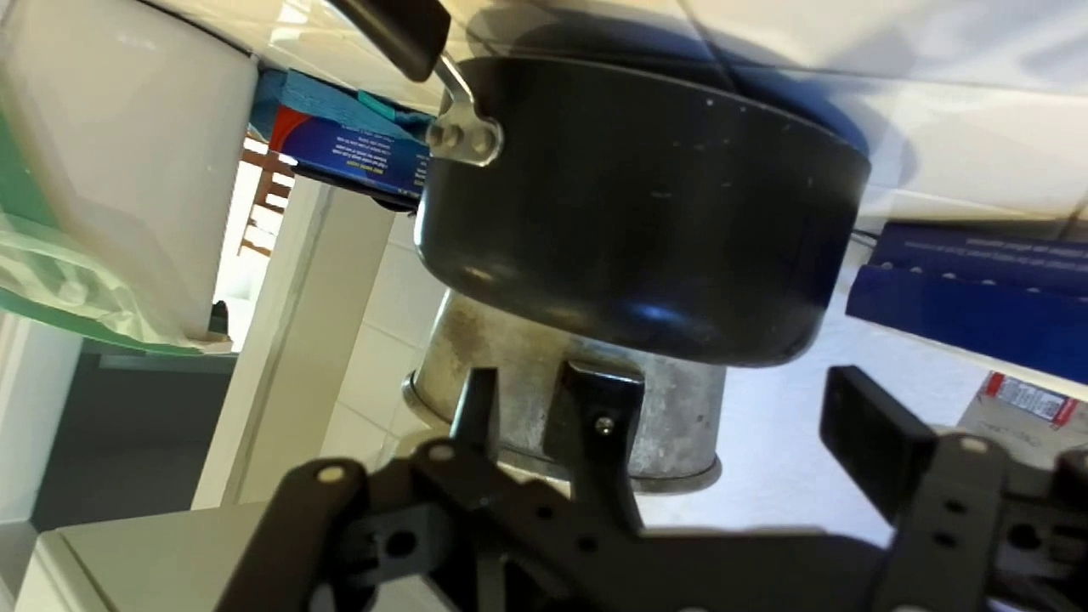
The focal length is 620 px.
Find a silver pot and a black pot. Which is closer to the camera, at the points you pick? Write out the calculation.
Silver pot: pixel (481, 338), depth ≈ 24.5 cm
Black pot: pixel (643, 222), depth ≈ 20.1 cm
Compare the depths: 20.1 < 24.5
Closer: black pot
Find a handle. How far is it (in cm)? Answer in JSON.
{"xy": [402, 24], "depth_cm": 19.5}
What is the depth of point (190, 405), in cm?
357.4
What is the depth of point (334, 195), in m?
0.917
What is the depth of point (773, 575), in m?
0.086
